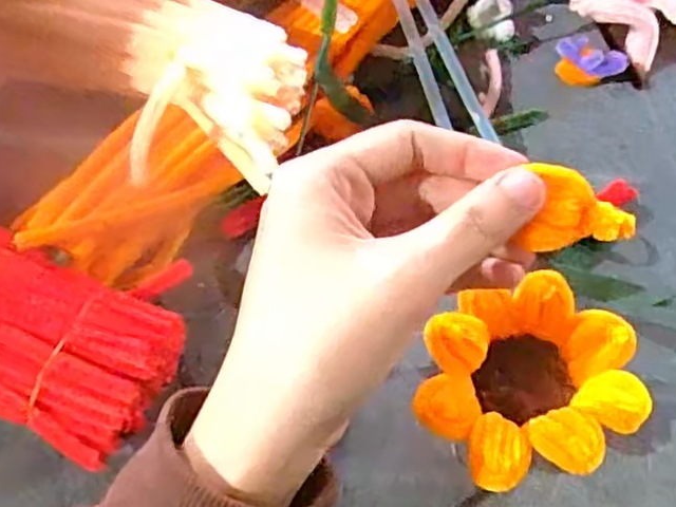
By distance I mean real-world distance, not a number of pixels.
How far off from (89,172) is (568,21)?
289mm

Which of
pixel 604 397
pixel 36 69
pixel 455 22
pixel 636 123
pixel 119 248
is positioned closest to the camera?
pixel 604 397

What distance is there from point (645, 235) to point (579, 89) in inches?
4.10

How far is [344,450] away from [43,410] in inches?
4.54

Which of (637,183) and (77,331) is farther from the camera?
(637,183)

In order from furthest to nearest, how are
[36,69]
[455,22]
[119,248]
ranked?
[455,22] > [36,69] > [119,248]

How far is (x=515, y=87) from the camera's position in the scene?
39.8cm

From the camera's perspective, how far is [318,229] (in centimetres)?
21.4

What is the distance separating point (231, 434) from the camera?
201 mm

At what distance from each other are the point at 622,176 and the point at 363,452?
193mm

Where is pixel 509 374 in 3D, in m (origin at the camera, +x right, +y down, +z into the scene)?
(0.070, 0.050, 0.285)

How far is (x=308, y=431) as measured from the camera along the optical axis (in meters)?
0.199

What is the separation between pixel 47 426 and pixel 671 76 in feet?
1.206

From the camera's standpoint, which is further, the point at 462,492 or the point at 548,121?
the point at 548,121

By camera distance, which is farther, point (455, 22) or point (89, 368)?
point (455, 22)

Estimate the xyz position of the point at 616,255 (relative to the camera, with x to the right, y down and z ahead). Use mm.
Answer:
(134, 1, 331)

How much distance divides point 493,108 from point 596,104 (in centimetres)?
6.1

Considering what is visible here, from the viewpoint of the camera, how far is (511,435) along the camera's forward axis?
26.0 cm

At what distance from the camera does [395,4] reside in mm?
386

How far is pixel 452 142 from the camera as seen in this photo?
0.233 meters

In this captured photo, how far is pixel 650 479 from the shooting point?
10.70 inches

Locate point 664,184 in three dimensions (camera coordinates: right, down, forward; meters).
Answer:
(0.167, -0.035, 0.349)

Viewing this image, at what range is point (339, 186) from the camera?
0.222 meters
